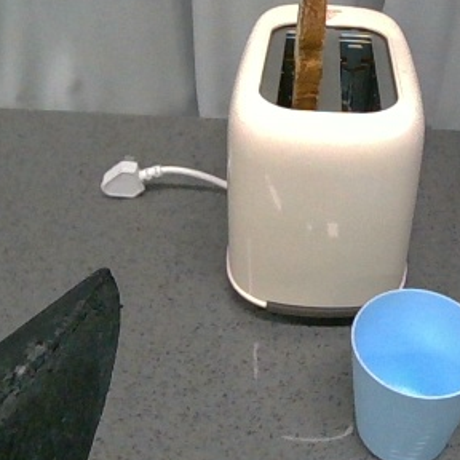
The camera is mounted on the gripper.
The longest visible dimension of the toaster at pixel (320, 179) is 24 cm.
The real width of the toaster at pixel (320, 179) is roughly 12 cm.
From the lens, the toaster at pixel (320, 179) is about 39 cm away.
